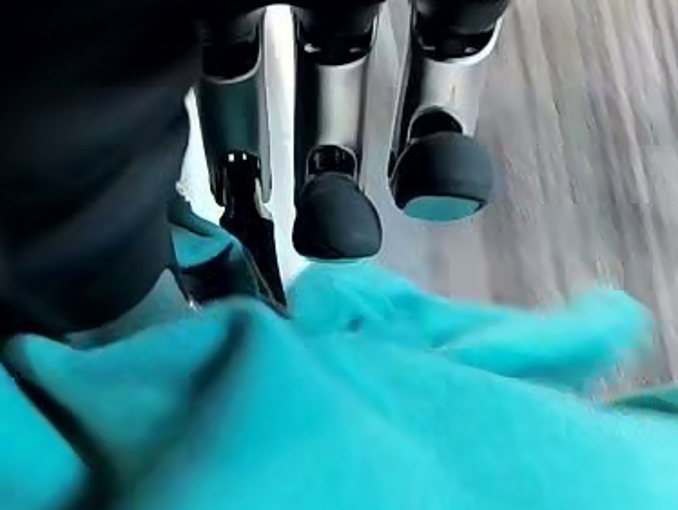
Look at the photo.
From the look of it, the surface at (x=269, y=461) is 6.9 cm from the camera.
The surface at (x=144, y=245) sits 8.4 cm from the camera.
The range from the camera to the surface at (x=555, y=271) is 36.1 cm.
The Euclidean distance from the surface at (x=144, y=245) to the surface at (x=508, y=33) measures 36.8 cm.
The direct distance between the surface at (x=120, y=202) and the surface at (x=555, y=271) works out to 32.8 cm.
The depth of the surface at (x=586, y=155) is 36.7 cm.
